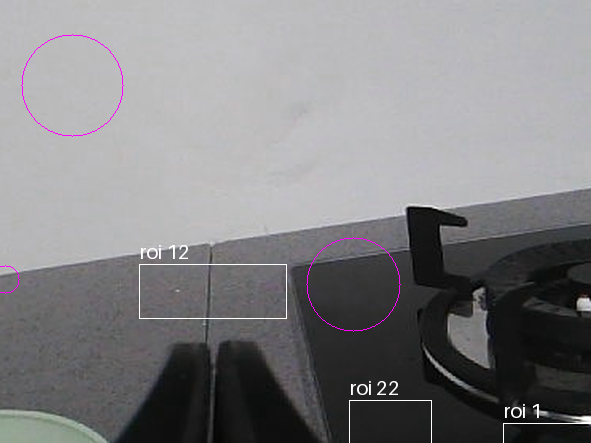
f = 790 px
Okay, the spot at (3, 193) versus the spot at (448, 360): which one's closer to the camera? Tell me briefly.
That would be the spot at (448, 360).
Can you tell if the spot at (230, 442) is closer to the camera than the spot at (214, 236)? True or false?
True.
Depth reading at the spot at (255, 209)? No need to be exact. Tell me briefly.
I'd say 67 centimeters.
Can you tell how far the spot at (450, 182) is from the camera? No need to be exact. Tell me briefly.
About 68 centimeters from the camera.
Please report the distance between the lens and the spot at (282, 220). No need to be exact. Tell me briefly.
That's 68 centimeters.
